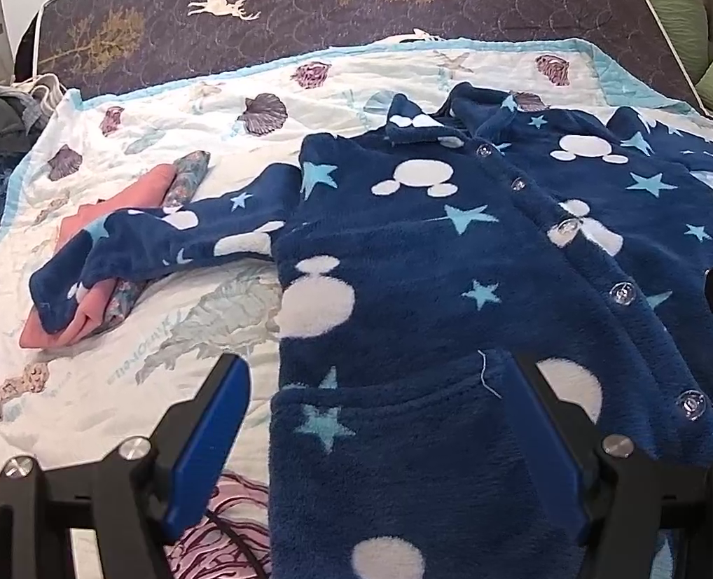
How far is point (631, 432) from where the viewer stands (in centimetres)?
17.4

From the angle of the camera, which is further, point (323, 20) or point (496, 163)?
point (323, 20)

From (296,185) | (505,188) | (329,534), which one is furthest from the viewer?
(296,185)

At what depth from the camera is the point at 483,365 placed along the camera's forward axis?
220 millimetres

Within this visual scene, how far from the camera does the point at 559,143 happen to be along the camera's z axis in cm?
44.9

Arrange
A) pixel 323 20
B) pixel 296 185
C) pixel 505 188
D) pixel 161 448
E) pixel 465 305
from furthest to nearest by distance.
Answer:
pixel 323 20
pixel 296 185
pixel 505 188
pixel 465 305
pixel 161 448

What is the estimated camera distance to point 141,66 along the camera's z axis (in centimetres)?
97.8

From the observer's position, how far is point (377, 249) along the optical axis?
32.5 centimetres

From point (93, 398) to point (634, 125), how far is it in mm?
687

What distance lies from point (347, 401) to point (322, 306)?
8.5 centimetres

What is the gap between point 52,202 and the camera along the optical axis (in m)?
0.789

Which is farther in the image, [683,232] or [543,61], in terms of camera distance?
[543,61]

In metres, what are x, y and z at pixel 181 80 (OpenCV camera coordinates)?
(-0.454, -0.520, 0.945)

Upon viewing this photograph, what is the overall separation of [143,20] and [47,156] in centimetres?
49.7

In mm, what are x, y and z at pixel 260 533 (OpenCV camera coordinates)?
(-49, 123, 189)

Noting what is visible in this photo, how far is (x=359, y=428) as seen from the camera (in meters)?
0.207

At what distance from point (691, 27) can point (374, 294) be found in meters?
1.527

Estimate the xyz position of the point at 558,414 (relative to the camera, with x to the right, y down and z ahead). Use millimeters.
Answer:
(45, 29, 88)

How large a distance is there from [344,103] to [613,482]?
839mm

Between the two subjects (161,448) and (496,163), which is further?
(496,163)

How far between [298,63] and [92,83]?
0.647 meters

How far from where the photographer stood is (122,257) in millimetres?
423

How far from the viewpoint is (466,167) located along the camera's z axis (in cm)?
42.7
